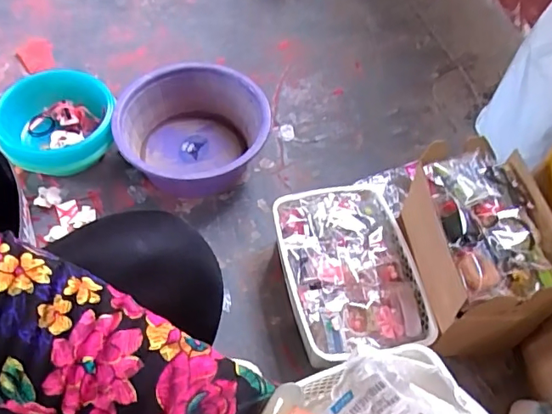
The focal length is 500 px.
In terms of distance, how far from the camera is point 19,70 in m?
1.22

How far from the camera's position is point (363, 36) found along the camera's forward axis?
1.29 metres

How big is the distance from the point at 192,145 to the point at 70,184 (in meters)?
0.26

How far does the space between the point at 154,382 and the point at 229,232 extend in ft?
2.27

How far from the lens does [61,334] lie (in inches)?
10.71

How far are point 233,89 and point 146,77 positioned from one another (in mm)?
177

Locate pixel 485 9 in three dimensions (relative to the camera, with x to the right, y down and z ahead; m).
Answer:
(0.472, -0.448, 1.312)

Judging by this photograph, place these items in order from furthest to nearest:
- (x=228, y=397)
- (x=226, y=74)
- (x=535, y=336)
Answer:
(x=226, y=74) > (x=535, y=336) > (x=228, y=397)

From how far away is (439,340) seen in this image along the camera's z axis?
756 millimetres

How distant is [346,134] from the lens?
112.0 cm

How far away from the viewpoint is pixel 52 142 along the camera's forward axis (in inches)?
40.35

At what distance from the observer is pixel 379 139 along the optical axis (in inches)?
42.90

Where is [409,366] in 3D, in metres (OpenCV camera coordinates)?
(0.147, 0.182, 0.575)

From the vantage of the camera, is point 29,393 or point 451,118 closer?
point 29,393

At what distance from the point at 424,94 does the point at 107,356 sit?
42.02 inches

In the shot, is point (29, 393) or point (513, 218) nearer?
point (29, 393)

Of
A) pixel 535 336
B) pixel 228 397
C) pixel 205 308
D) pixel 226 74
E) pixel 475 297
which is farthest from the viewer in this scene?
pixel 226 74

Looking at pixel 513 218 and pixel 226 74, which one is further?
pixel 226 74

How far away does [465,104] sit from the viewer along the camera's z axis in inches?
45.71

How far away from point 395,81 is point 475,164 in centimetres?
48.4

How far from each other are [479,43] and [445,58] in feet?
0.30

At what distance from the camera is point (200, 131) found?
3.548ft

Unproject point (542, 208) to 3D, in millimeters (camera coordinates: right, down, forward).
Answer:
(354, 7, 745)
